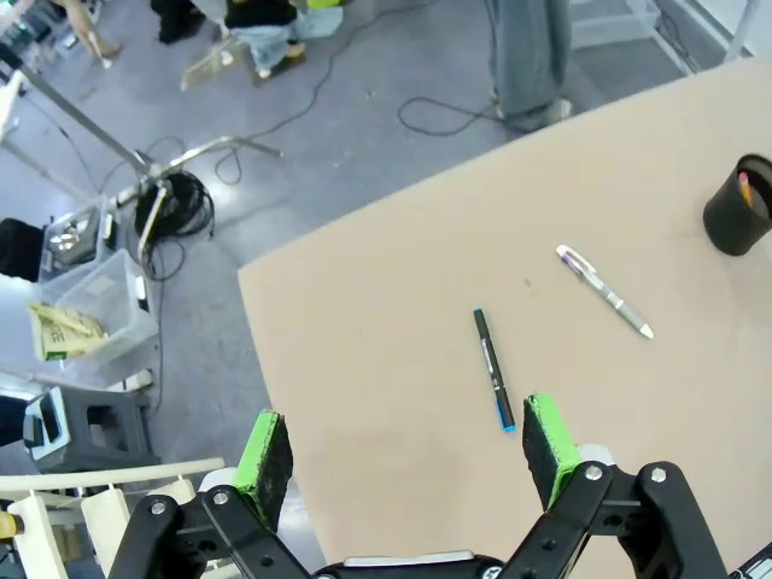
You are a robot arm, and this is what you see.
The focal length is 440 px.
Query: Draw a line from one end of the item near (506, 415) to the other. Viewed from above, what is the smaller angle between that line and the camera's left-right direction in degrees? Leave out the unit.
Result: 78
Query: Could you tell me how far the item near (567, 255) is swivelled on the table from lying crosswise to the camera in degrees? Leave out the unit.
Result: 48
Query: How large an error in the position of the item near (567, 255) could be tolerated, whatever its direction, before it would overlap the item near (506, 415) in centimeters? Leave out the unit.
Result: 10.5
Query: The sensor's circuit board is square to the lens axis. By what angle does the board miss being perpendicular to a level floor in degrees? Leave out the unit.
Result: 68
